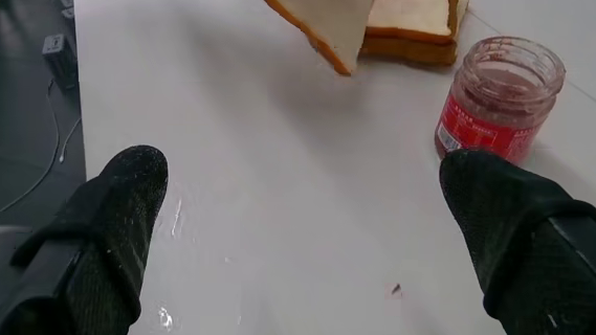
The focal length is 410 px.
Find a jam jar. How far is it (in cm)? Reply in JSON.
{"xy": [508, 82], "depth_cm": 24.3}
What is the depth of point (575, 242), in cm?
6.1
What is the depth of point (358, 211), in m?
0.27
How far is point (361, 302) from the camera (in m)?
0.23
